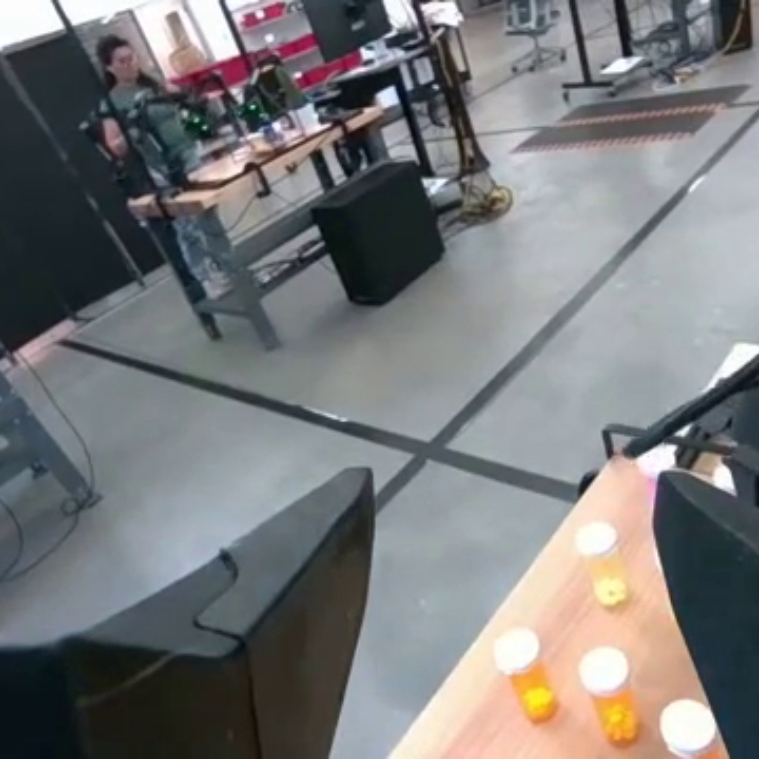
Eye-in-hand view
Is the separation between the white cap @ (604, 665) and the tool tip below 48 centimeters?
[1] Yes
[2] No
1

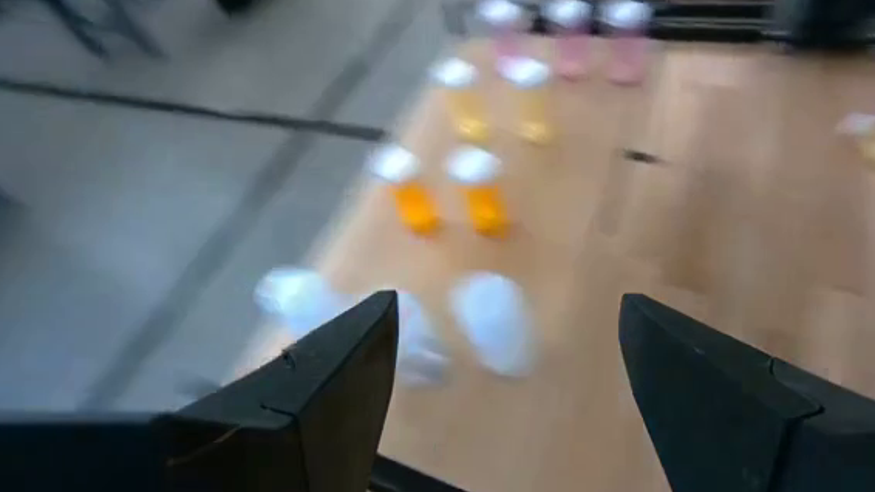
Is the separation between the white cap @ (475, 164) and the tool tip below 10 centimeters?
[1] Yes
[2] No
2

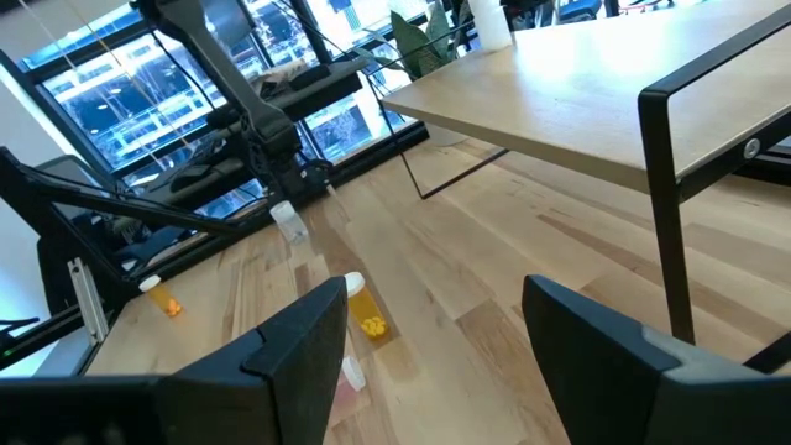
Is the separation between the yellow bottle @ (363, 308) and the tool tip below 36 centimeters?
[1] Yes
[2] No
1

